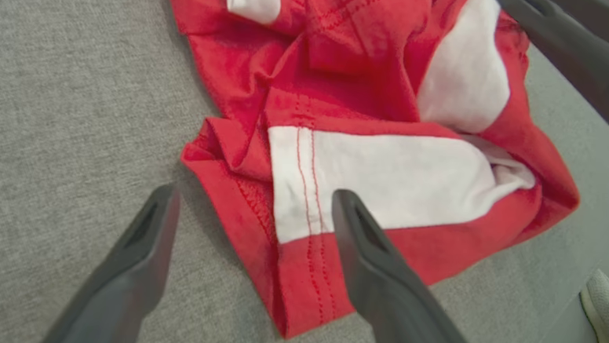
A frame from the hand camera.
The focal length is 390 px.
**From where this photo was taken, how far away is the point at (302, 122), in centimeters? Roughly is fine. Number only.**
15

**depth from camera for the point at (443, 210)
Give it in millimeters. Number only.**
171

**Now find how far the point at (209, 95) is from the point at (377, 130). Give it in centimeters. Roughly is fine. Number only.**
7

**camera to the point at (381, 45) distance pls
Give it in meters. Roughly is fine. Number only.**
0.16

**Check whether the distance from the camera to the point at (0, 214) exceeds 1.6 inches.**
Yes.

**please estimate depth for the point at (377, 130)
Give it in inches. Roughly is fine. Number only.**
6

